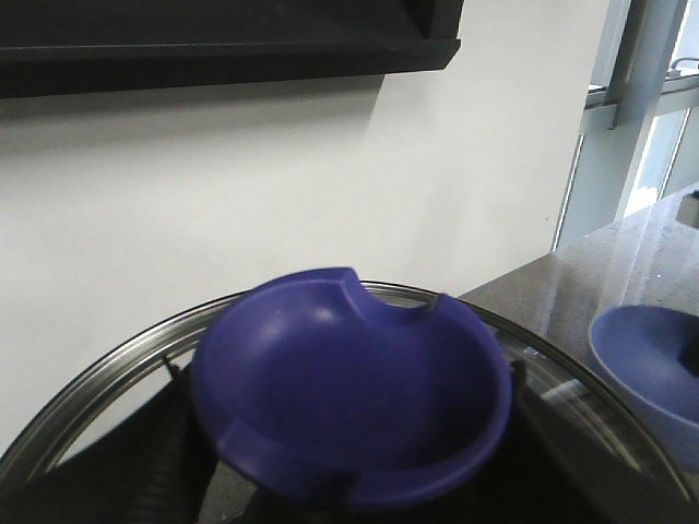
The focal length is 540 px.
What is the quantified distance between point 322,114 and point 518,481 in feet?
1.242

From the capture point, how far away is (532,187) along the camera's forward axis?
2.315ft

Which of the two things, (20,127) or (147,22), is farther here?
(20,127)

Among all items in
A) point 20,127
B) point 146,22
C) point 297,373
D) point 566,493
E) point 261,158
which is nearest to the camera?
point 566,493

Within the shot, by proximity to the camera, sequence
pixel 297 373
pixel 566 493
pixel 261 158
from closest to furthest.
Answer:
pixel 566 493 < pixel 297 373 < pixel 261 158

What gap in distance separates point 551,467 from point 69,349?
0.368m

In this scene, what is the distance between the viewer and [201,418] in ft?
0.291

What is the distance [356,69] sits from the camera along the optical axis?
0.367 meters

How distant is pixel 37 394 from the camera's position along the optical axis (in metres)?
0.375

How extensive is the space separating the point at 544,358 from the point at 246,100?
0.292 m

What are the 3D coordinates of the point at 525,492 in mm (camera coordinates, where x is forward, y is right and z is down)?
(98, 32, 45)

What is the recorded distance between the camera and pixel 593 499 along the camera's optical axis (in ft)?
0.258

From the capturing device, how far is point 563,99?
673mm

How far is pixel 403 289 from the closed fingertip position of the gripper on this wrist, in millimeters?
78

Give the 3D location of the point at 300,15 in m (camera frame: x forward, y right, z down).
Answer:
(0.338, -0.031, -0.140)

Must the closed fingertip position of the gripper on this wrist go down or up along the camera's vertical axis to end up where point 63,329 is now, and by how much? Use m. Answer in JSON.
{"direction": "down", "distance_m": 0.028}

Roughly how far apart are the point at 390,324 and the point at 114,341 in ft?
1.125

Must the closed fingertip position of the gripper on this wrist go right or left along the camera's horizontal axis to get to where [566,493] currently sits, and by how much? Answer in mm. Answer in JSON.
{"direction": "right", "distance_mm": 34}

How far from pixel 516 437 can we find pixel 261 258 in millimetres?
372

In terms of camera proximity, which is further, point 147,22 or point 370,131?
point 370,131

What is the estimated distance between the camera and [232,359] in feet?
0.337

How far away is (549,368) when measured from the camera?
7.17 inches

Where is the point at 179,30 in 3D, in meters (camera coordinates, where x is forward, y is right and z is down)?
(0.284, -0.089, -0.110)

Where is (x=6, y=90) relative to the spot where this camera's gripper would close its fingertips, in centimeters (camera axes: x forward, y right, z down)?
(12.1, -15.0, -9.9)

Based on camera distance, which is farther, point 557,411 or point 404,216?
point 404,216

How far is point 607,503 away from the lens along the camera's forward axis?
7.5 cm

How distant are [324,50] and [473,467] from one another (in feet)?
0.992
